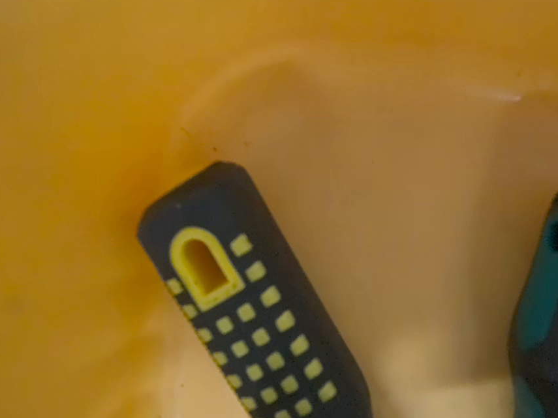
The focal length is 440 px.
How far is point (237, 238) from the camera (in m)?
0.085
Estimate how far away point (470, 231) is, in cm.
10.8
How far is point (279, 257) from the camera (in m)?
0.088
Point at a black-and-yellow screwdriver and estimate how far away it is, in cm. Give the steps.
Position in the image: (209, 235)
Edges: (237, 394), (339, 335)
Span in pixels = √((339 - 237)² + (394 - 335)²) = 118 px
Real span ≈ 2.4 cm
Distance from the camera = focal length × real span / span in pixels = 440 × 2.4 / 118 = 8.9 cm
